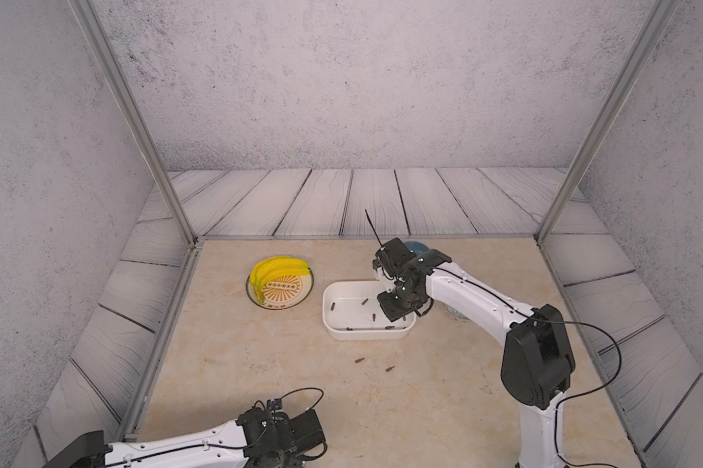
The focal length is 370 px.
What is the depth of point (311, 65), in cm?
86.6
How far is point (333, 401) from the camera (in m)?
0.883
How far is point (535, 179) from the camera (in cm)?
110.6
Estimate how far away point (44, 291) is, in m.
0.667
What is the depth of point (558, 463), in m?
0.625
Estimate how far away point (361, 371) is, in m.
0.936
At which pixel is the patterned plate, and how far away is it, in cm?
(280, 293), 108.3 cm
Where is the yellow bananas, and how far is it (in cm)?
(264, 270), 107.5 cm
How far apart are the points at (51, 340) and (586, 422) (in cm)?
112.4
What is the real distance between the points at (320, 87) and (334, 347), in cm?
65.7
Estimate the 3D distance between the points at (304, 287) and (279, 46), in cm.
61.9
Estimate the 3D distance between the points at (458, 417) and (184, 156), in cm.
99.0
